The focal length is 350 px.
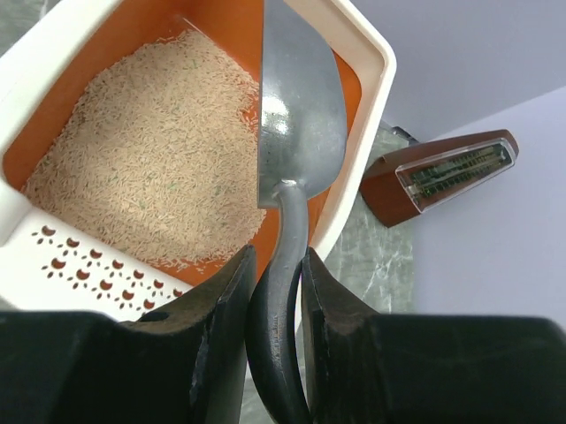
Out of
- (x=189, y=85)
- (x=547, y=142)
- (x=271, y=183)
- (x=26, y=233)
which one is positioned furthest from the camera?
(x=547, y=142)

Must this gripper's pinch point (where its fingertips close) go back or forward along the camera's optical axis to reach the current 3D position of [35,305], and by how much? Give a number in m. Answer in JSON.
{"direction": "forward", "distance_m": 0.059}

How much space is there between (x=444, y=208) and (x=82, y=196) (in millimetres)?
540

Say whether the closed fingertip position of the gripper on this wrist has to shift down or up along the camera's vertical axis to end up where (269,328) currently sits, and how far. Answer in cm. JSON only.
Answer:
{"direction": "down", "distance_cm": 1.9}

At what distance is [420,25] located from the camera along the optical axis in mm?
426

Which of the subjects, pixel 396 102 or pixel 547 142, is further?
pixel 396 102

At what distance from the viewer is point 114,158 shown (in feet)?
1.091

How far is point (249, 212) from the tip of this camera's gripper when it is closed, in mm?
269

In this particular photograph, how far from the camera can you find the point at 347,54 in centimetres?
39.6

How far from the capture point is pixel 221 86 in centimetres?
43.2

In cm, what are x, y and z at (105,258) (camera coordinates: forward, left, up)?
(23.9, 12.7, -3.3)

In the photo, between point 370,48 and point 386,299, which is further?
point 386,299

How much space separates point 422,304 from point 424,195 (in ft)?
0.661

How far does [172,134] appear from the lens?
14.65 inches

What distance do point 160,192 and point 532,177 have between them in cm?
50.2

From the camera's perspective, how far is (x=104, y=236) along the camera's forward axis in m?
0.324

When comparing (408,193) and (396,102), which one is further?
(396,102)

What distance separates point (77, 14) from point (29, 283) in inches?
7.00

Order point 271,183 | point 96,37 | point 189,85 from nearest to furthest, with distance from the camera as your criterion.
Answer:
point 271,183
point 96,37
point 189,85

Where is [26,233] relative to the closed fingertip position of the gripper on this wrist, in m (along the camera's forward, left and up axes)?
(0.063, 0.158, 0.004)

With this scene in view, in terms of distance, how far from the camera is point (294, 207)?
0.460 ft

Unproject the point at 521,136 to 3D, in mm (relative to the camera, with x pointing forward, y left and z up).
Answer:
(519, -350, 112)

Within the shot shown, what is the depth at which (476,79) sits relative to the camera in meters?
0.504

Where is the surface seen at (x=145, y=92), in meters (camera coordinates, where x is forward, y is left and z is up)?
(0.367, 0.153, 0.125)

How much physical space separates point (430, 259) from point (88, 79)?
555 millimetres

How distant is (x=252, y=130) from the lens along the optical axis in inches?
17.57

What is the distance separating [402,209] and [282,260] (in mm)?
433
